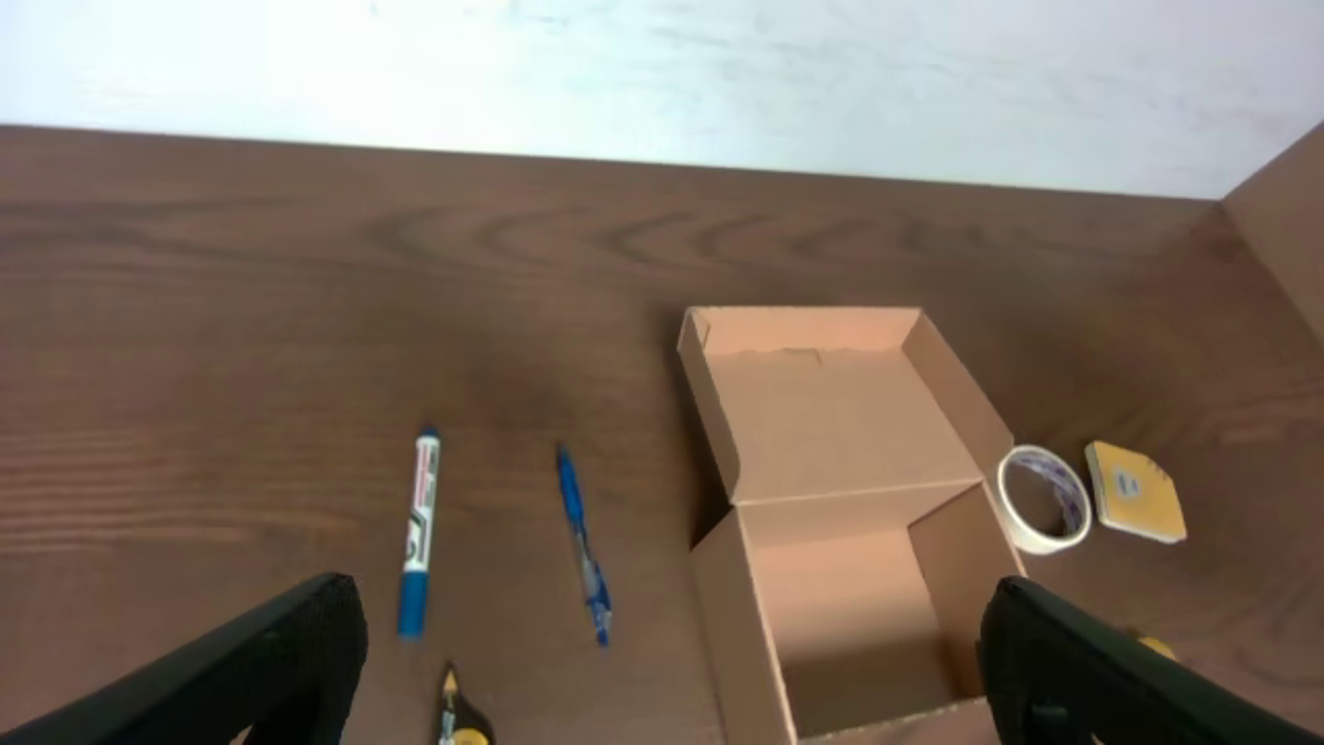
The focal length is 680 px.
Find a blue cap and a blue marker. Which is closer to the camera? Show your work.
Blue cap: at (416, 578), depth: about 42.5 cm
Blue marker: at (429, 443), depth: about 46.8 cm
Comparison: 42.5 < 46.8
Closer to the camera: blue cap
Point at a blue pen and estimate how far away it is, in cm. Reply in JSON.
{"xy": [594, 586], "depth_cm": 45.9}
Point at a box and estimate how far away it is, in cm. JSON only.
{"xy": [853, 561], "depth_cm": 51.6}
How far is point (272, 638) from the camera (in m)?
0.075
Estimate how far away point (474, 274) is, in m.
0.564
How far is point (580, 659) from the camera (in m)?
0.436
